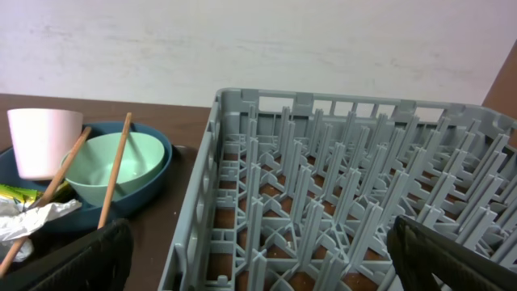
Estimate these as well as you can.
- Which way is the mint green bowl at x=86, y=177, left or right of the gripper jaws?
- left
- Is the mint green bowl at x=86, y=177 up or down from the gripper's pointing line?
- down
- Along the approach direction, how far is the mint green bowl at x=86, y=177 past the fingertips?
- 8.7 in
